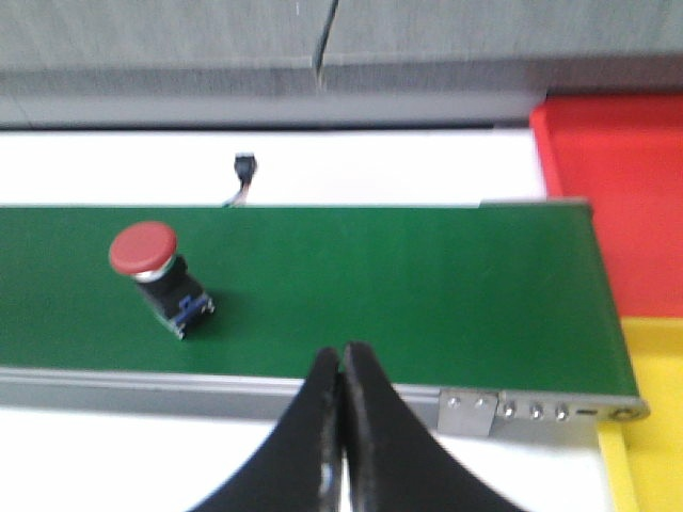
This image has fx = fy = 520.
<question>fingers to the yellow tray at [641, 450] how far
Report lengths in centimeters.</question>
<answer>30.8 centimeters</answer>
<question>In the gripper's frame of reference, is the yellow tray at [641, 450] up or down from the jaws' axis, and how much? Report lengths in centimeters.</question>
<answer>17.1 centimeters down</answer>
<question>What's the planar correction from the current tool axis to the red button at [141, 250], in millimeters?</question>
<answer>117 millimeters to the left, 38 millimeters down</answer>
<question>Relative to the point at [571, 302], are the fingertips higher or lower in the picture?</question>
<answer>lower</answer>
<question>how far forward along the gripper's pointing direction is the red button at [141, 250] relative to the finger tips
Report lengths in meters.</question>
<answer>0.182 meters</answer>
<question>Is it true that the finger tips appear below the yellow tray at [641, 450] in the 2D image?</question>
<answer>no</answer>
